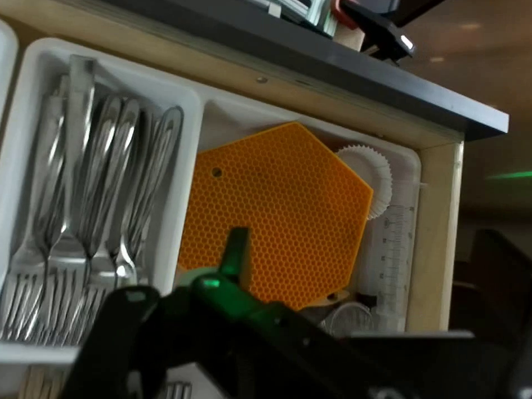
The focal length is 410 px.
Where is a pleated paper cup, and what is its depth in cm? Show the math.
Position in the image: (379, 178)
Endpoints: (356, 145), (386, 208)
Apparent size = sqrt((386 - 356)^2 + (208 - 145)^2) = 70 px
Real size ≈ 7.0 cm
Distance from the camera = focal length * real size / apparent size = 410 * 7.0 / 70 = 41.0 cm
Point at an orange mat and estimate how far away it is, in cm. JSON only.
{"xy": [279, 215], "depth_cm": 37.6}
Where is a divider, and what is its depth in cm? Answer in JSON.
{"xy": [185, 181], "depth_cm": 32.6}
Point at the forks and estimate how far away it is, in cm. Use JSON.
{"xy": [68, 254], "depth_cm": 30.0}
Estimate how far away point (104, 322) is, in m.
0.097
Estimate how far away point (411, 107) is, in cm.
35.9
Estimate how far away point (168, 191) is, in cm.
33.8
